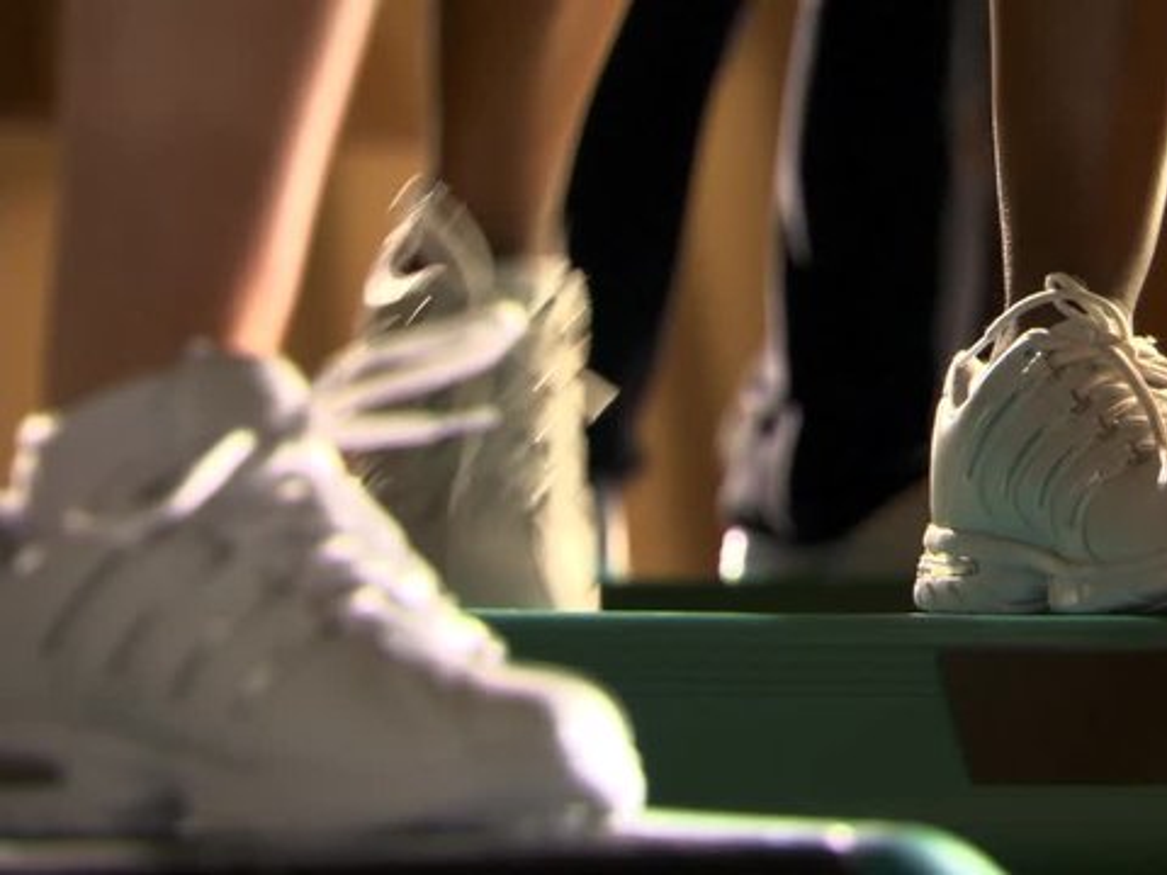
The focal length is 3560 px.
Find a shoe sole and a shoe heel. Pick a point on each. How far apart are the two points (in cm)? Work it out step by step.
Shoe sole: at (1129, 579), depth ≈ 175.3 cm
Shoe heel: at (981, 574), depth ≈ 181.8 cm
Gap in the image plane ≈ 6.9 cm
Depth gap = 181.8 - 175.3 = 6.5 cm
Distance = √(gap in the image plane² + depth gap²) = √(6.9² + 6.5²) = 9.5 cm
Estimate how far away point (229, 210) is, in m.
1.338
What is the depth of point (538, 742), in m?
1.267
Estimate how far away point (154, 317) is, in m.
1.329
